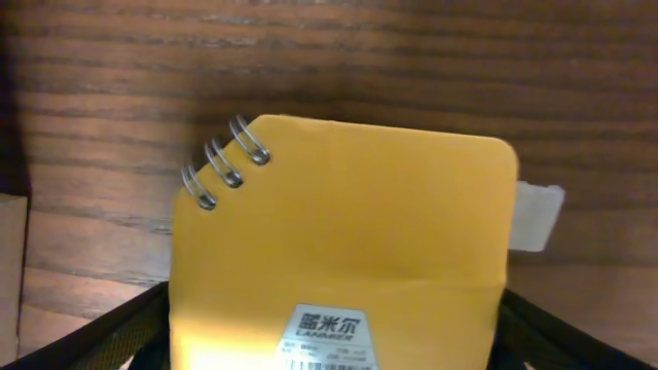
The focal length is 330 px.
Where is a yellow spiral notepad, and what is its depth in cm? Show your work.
Pixel: (350, 226)
Endpoints: (173, 242), (508, 242)
Span in pixels = 508 - 173 = 335 px
True span: about 7.9 cm
Distance from the camera = focal length * true span / span in pixels = 330 * 7.9 / 335 = 7.8 cm
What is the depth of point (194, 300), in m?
0.078
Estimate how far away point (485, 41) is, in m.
0.087
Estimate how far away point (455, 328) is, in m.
0.078
